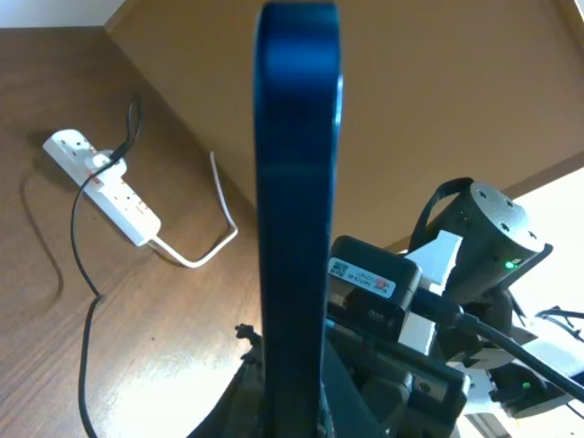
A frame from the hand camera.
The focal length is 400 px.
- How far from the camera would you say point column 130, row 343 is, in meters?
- 0.530 meters.
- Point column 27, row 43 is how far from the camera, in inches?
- 26.4 inches.
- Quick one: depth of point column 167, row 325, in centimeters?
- 59.6 centimeters.
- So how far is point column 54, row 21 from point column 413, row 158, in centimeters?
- 77.0 centimeters.
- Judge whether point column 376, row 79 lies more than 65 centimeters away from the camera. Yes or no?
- Yes.
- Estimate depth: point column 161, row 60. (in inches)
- 36.6 inches.
